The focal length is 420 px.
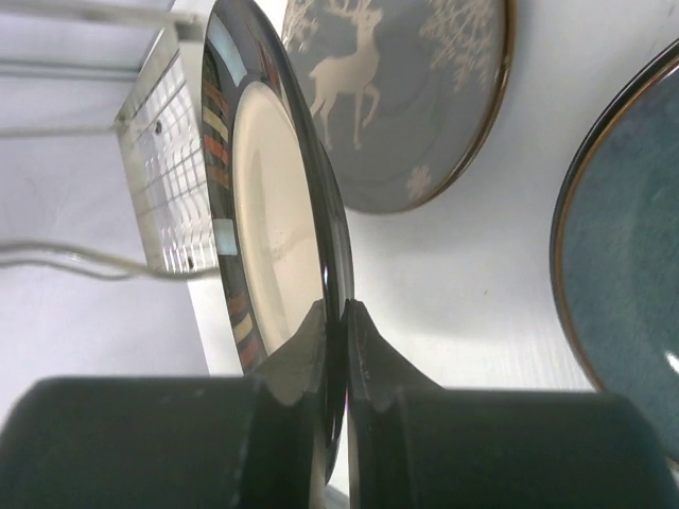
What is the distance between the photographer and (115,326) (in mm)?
776

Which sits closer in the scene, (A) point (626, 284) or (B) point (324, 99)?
(A) point (626, 284)

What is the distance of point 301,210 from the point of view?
0.21 metres

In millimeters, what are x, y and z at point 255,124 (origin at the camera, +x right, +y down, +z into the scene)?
(-47, -74, 224)

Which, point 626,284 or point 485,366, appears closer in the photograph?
point 626,284

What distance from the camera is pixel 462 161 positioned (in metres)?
0.25

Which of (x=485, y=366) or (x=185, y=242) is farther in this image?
(x=185, y=242)

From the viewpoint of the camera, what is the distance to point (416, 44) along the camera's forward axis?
0.868 feet

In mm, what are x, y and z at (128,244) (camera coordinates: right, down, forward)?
(-411, -31, 797)

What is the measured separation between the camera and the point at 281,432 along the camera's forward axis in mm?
45

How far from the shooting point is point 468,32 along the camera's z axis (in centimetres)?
23.4

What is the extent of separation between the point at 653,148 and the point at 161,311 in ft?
2.72

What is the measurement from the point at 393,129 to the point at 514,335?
0.17 metres

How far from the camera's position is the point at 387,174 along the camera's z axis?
0.997ft

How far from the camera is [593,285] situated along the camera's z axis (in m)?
0.21

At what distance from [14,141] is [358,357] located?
86.3 cm

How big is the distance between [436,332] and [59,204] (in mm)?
723

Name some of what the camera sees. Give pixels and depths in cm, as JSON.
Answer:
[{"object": "grey-blue deer plate", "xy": [403, 95], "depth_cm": 28.2}]
